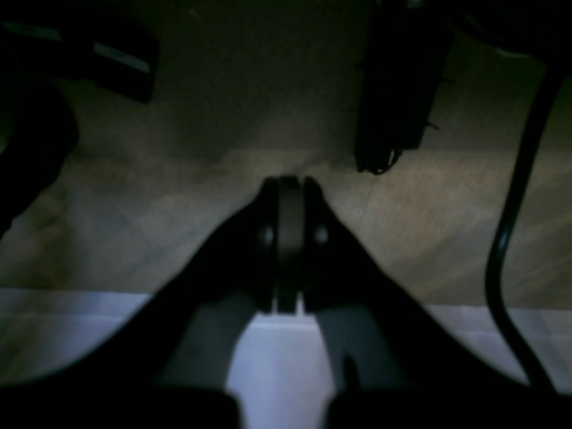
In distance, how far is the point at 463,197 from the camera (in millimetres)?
780

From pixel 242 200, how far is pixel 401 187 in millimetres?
383

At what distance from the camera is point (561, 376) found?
106.4 centimetres

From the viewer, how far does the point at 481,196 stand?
77.6cm

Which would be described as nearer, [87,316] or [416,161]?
[416,161]

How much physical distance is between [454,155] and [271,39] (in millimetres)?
449

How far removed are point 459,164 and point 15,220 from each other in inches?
46.35

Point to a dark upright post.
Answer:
[396, 89]

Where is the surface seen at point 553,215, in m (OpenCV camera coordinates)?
(0.717, 0.003, 0.866)

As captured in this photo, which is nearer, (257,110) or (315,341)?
(257,110)

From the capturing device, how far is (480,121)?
0.65 metres

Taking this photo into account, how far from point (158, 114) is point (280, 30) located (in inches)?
11.54

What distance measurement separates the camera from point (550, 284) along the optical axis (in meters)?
1.07

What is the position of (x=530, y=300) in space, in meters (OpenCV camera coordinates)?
(0.861, 0.304, 1.136)

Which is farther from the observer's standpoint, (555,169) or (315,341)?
(315,341)

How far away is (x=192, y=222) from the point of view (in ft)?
2.86

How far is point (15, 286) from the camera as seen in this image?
1.16 meters

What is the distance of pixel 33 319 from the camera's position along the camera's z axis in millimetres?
1092
